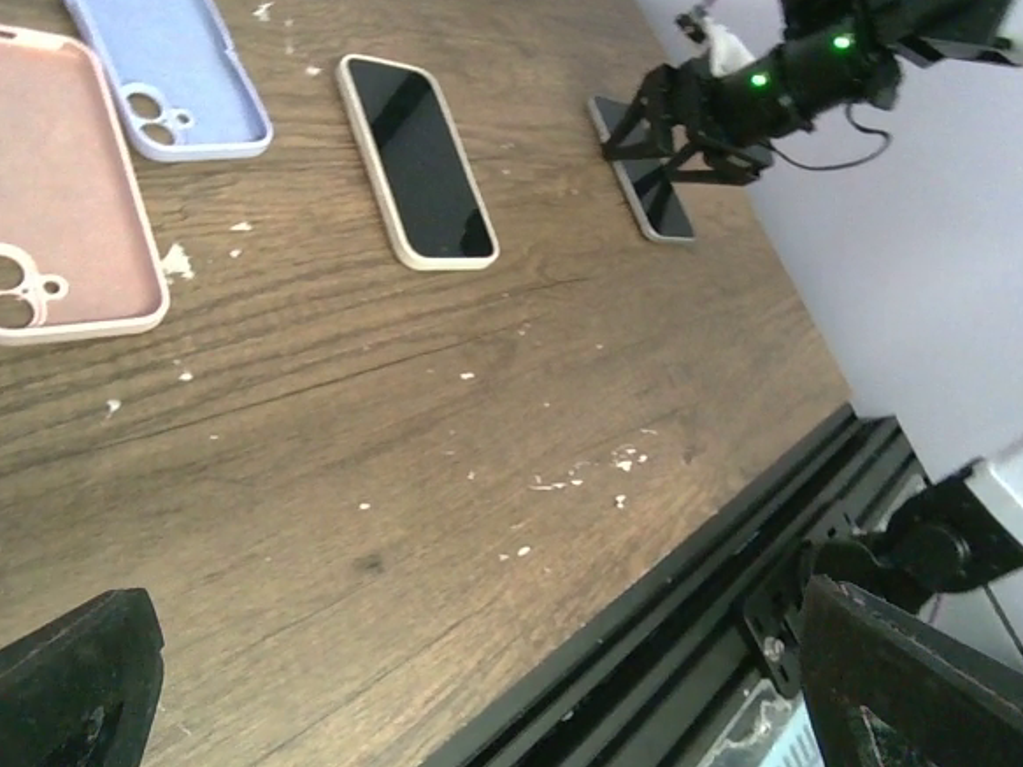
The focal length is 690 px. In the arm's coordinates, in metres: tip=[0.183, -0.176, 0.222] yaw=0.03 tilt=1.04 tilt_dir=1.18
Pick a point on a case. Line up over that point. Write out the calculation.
Case: at (141, 6)
Going straight down, the gripper lands at: (148, 691)
Gap right in the picture ≈ -0.071 m
Gap up in the picture ≈ 0.331 m
Picture right, in the arm's axes = (cos(yaw), sin(yaw)) = (cos(0.03), sin(0.03)) = (1.000, 0.030)
Picture up, in the arm's axes = (-sin(yaw), cos(yaw)) = (-0.030, 1.000)
Move = gap right × picture right + gap up × picture up = -0.071 × (1.000, 0.030) + 0.331 × (-0.030, 1.000) = (-0.081, 0.329) m
Target = tip + move = (0.183, -0.176) + (-0.081, 0.329) = (0.102, 0.153) m
Length of the move = √((-0.081)² + 0.329²) = 0.339 m
Lined up already (within 0.02 m)? 0.339 ≥ 0.02, so no
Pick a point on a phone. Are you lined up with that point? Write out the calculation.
Phone: at (434, 211)
Going straight down, the gripper lands at: (148, 691)
Gap right in the picture ≈ 0.110 m
Gap up in the picture ≈ 0.272 m
Picture right, in the arm's axes = (cos(yaw), sin(yaw)) = (cos(0.03), sin(0.03)) = (1.000, 0.030)
Picture up, in the arm's axes = (-sin(yaw), cos(yaw)) = (-0.030, 1.000)
Move = gap right × picture right + gap up × picture up = 0.110 × (1.000, 0.030) + 0.272 × (-0.030, 1.000) = (0.102, 0.275) m
Target = tip + move = (0.183, -0.176) + (0.102, 0.275) = (0.285, 0.099) m
Length of the move = √(0.102² + 0.275²) = 0.293 m
Lined up (within 0.02 m)? 0.293 ≥ 0.02, so no
